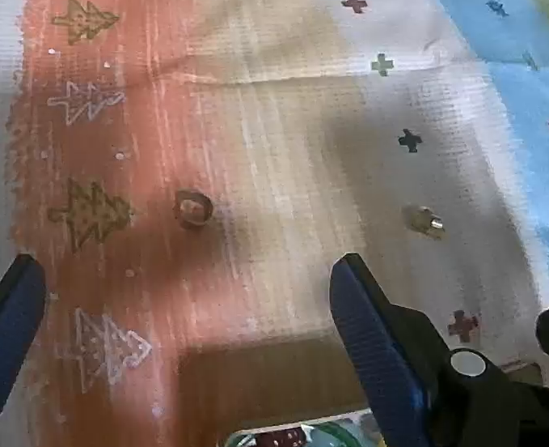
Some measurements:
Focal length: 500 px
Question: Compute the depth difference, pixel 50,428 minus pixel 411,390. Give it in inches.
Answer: 4.3 inches.

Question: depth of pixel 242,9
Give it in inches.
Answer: 12.0 inches.

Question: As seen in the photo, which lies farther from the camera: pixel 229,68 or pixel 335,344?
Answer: Pixel 229,68.

